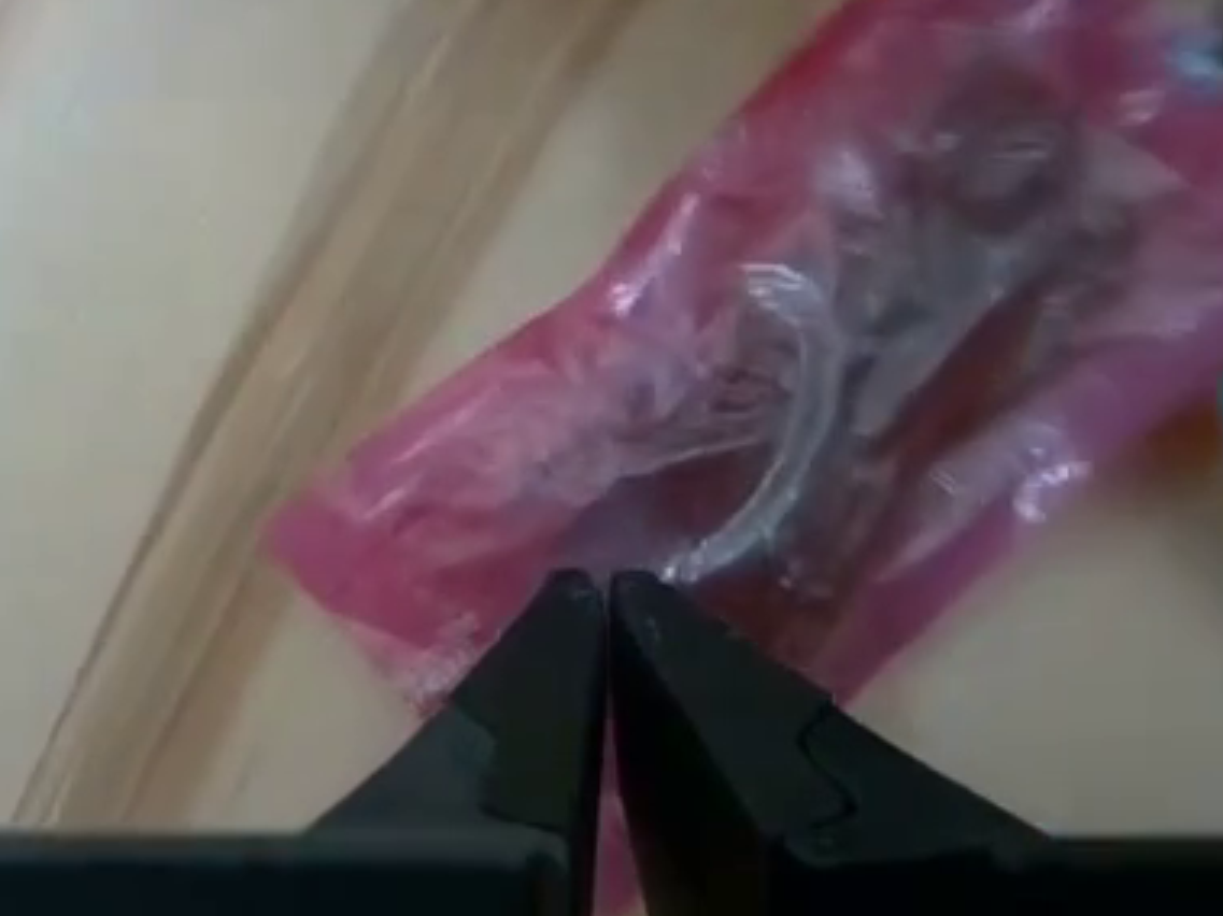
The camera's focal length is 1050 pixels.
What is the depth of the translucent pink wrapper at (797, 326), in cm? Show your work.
Actual size: about 5.6 cm
Opposite edges: (669, 184), (1002, 552)
Size in the image = sqrt((1002 - 669)^2 + (552 - 184)^2) = 496 px
Depth = focal length * actual size / size in the image = 1050 * 5.6 / 496 = 11.9 cm
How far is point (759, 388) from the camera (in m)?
0.117
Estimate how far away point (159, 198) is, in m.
0.129
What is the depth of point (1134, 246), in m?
0.115
